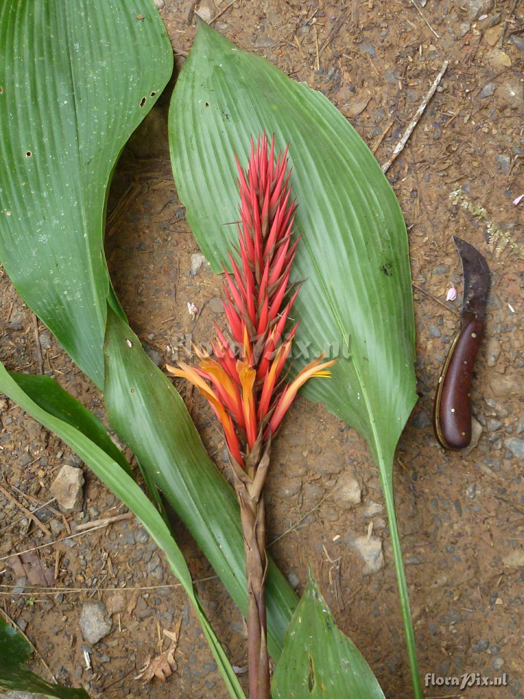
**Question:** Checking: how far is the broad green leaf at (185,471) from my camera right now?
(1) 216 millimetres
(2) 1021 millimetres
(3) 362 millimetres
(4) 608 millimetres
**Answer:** (4) 608 millimetres

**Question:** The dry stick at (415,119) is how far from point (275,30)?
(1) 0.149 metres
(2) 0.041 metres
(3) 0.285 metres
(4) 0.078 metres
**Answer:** (1) 0.149 metres

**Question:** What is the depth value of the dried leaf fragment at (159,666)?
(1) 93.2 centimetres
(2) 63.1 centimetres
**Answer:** (2) 63.1 centimetres

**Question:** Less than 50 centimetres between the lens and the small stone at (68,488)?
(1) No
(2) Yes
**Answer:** (1) No

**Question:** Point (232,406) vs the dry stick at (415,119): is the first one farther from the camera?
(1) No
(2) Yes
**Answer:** (1) No

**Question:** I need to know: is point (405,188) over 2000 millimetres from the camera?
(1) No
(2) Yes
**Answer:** (1) No

